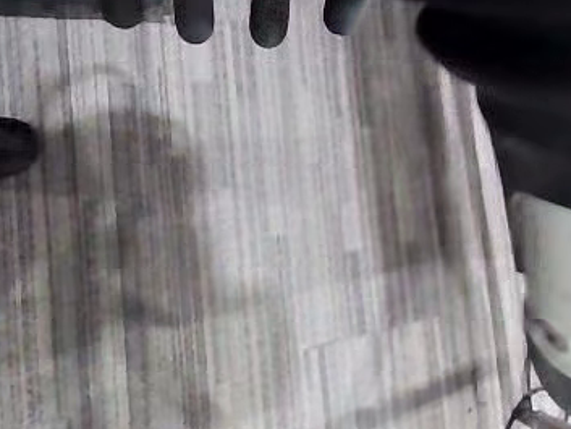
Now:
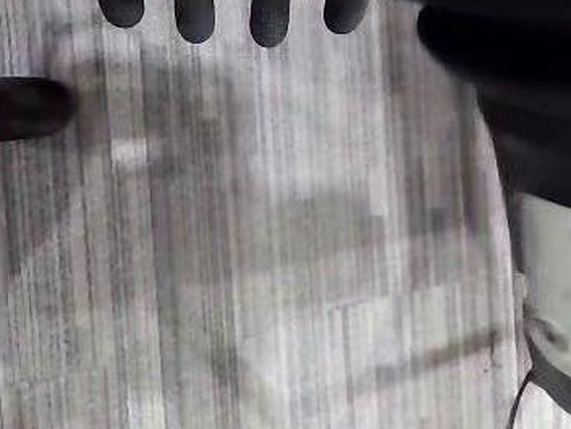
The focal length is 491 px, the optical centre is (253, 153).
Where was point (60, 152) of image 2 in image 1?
[25, 193]
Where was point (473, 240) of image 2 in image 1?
[449, 272]
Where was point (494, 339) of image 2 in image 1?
[476, 376]
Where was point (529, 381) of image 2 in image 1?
[516, 418]
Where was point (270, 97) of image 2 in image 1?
[240, 134]
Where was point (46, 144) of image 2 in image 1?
[10, 185]
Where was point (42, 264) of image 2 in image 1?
[4, 309]
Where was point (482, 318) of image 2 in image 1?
[464, 353]
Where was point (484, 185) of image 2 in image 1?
[457, 217]
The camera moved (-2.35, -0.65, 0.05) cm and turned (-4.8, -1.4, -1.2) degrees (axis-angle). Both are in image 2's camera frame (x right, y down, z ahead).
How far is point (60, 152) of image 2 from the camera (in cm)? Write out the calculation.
Same point in image 1: (25, 193)
Lens distortion: small
Corrected for the turn = (25, 193) rotated by (4.8, 1.4, 1.2) degrees = (40, 147)
Disparity in x = 40 − 60 = -20 px
Pixels from centre = 40 − 253 = -213 px
Depth = (focal length × move right − pixels from centre × move ahead) / disparity = (491 × (-2.35) − (-213) × 0.05) / (-20) = (-1153.85 − (-10.65)) / (-20) = -1143.2 / (-20) = 57.2 cm
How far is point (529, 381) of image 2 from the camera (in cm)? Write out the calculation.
Same point in image 1: (516, 418)
Lens distortion: small
Corrected for the turn = (516, 418) rotated by (4.8, 1.4, 1.2) degrees = (515, 375)
Disparity in x = 515 − 529 = -14 px
Pixels from centre = 515 − 253 = 262 px
Depth = (focal length × move right − pixels from centre × move ahead) / disparity = (491 × (-2.35) − 262 × 0.05) / (-14) = (-1153.85 − 13.1) / (-14) = -1166.95 / (-14) = 83.4 cm
